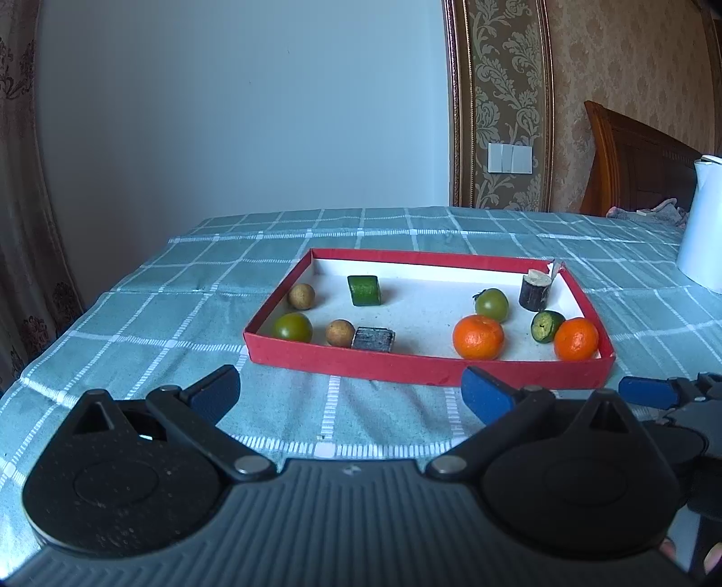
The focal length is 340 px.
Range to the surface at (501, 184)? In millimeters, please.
925 mm from the camera.
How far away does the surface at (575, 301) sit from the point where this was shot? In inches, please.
Approximately 12.1 in.
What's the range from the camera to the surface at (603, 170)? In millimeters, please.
910 mm from the camera.
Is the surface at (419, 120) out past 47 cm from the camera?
yes
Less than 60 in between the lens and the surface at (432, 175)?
yes
